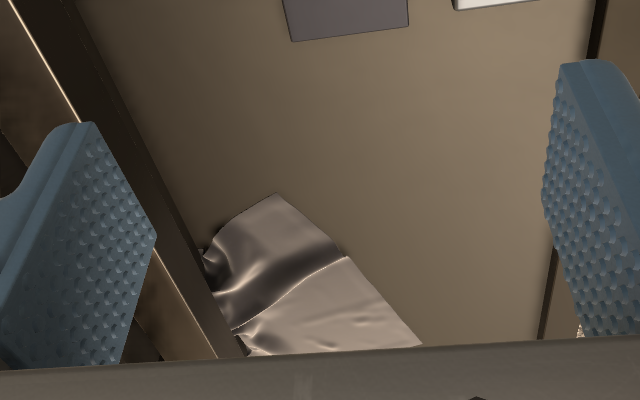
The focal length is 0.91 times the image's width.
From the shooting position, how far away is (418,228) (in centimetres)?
60.9

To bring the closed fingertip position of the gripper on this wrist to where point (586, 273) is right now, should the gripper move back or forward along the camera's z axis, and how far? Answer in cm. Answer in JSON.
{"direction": "back", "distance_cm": 2.7}

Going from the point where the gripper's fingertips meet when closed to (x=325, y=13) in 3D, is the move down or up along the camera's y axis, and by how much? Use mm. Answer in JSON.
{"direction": "up", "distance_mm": 128}

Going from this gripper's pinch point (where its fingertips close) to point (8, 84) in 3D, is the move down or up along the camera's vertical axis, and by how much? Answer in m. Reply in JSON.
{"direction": "up", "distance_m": 0.065}

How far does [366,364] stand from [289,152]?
0.48 metres

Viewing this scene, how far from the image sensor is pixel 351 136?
0.52 meters

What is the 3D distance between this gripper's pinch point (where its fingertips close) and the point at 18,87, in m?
0.32

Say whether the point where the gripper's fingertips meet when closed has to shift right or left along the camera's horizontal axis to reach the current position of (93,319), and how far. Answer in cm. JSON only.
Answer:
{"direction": "left", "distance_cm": 4.7}

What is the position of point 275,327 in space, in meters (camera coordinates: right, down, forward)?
(-0.057, 0.164, 0.754)

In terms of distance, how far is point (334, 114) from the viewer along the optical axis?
0.51m

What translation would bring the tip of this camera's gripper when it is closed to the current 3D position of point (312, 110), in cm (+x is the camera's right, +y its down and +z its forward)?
(-0.8, -6.8, 37.3)

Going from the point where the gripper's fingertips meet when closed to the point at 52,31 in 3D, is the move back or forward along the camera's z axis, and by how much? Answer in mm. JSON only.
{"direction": "forward", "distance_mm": 239}

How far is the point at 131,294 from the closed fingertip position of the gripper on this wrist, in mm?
54

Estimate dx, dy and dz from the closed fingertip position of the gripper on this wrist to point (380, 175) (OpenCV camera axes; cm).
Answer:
(5.6, -1.5, 42.6)

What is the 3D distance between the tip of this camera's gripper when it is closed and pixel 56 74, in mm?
300

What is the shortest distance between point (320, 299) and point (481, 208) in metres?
0.23

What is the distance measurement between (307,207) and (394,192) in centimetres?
8.9

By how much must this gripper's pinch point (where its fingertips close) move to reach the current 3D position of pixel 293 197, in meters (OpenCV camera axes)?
(-0.028, 0.006, 0.451)

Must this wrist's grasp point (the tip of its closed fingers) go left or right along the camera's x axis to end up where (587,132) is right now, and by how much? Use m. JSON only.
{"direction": "right", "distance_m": 0.043}

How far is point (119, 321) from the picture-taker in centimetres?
12.7
